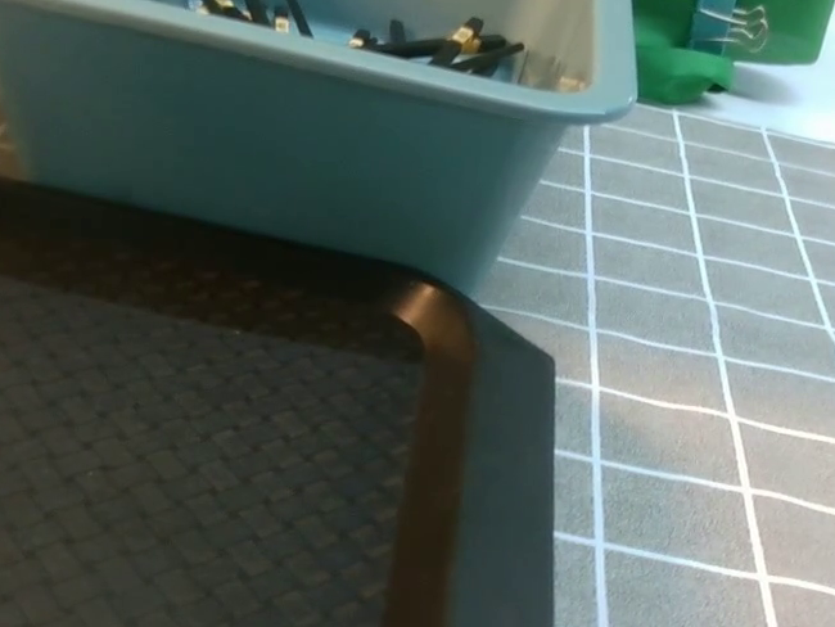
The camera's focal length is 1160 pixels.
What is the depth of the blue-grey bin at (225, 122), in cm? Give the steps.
Physical size: about 18.5 cm
Edge pixels: (16, 141), (558, 141)
Apparent size = 558 - 16 = 542 px
Distance from the camera = focal length * physical size / apparent size = 1160 * 18.5 / 542 = 39.6 cm
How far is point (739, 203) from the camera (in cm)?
56.2
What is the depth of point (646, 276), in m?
0.480
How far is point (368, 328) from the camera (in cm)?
39.6
